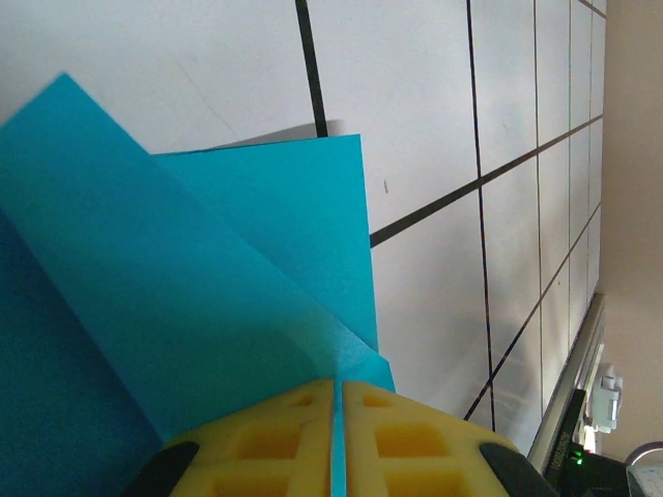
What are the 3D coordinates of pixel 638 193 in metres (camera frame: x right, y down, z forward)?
(0.389, -0.073, 0.510)

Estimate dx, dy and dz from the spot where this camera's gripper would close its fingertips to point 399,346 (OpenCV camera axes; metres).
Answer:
(0.021, -0.003, 0.039)

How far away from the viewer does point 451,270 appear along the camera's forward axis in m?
0.16

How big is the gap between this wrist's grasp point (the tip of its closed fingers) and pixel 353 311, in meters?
0.02

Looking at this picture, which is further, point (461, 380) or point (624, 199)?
point (624, 199)

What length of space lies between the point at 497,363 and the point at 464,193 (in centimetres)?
10.1

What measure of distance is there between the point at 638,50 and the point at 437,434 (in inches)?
23.07

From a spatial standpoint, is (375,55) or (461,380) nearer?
(375,55)

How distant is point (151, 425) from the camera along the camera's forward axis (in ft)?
0.22

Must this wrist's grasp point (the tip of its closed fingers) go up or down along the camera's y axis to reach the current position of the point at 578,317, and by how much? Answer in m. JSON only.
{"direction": "down", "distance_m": 0.033}

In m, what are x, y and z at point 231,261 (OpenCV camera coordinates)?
(-0.018, 0.002, 0.074)

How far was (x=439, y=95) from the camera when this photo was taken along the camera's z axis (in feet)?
0.48

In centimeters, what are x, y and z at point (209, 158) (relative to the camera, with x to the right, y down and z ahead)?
(-2.2, -1.7, 7.4)

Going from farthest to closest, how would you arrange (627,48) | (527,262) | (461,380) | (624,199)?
(624,199), (627,48), (527,262), (461,380)

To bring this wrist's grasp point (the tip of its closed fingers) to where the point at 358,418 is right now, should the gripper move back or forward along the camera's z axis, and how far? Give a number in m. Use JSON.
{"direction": "back", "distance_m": 0.022}

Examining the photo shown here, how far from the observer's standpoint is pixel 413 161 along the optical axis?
134 mm

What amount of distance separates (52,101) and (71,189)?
1.2 cm

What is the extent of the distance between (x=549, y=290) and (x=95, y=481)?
0.31 meters

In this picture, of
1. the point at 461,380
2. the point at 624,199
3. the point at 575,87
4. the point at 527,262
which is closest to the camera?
the point at 461,380

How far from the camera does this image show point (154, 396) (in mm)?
65

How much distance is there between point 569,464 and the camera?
34.3 cm

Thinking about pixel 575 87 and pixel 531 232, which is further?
pixel 575 87

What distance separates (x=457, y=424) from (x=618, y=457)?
30.50 inches

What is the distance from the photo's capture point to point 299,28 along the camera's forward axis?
91 mm

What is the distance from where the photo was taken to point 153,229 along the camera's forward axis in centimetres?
6.4

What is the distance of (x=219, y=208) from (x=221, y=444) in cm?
4.0

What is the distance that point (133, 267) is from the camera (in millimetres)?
62
